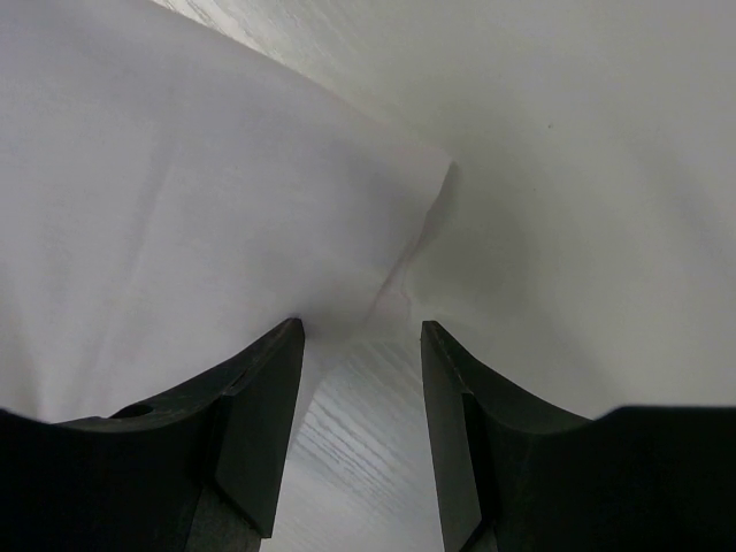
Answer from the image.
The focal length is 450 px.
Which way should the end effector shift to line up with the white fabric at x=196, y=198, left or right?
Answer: left
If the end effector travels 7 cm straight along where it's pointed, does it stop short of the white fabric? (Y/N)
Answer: N
